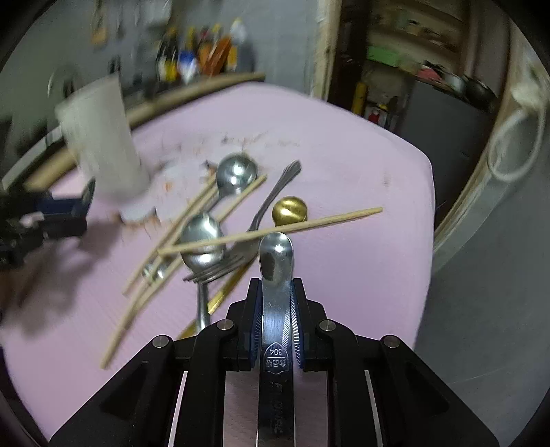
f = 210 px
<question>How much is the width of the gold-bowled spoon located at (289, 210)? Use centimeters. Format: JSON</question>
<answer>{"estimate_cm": 2.9}</answer>
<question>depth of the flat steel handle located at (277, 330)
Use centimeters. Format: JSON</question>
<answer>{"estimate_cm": 10.5}</answer>
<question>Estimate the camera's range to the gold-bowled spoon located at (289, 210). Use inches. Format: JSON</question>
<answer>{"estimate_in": 6.5}</answer>
